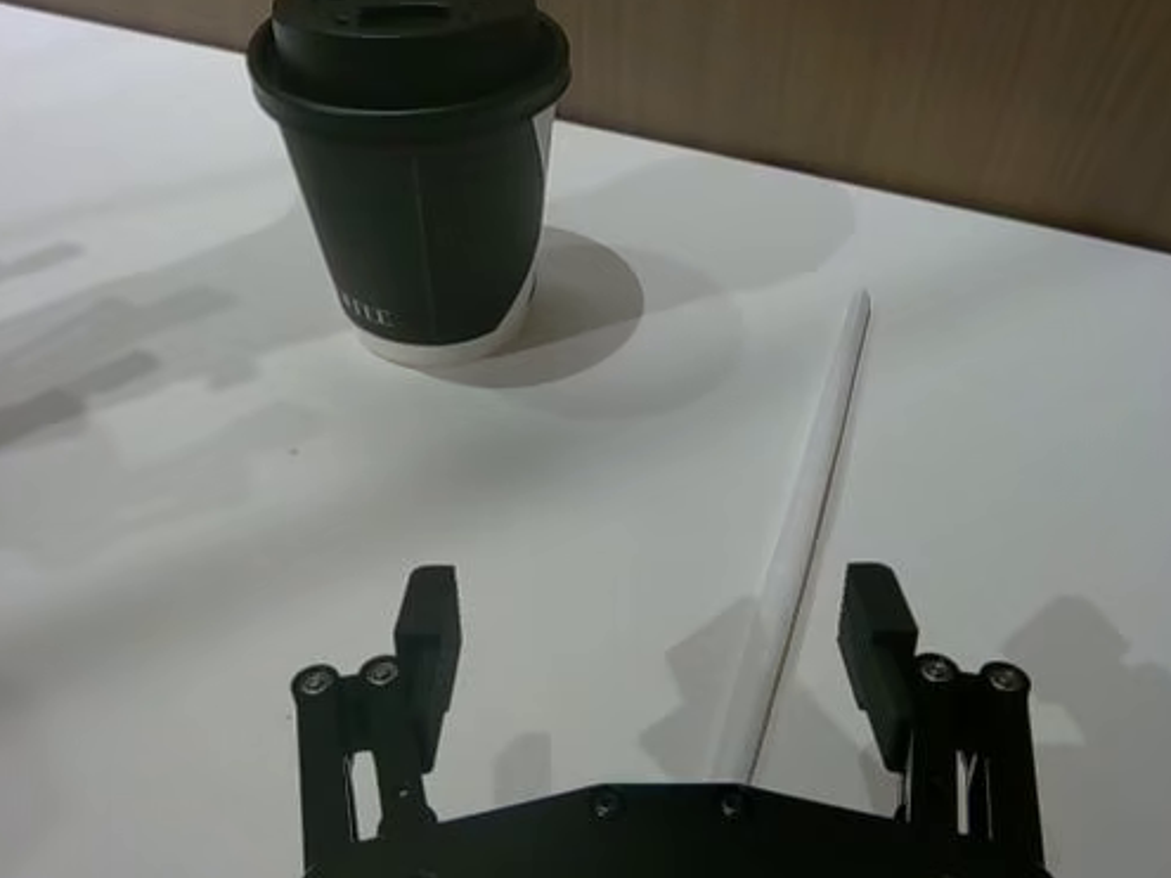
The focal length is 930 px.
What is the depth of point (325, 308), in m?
0.324
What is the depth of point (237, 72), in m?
0.469
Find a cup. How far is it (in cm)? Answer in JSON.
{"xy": [408, 69], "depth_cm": 22.9}
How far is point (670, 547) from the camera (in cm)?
25.2
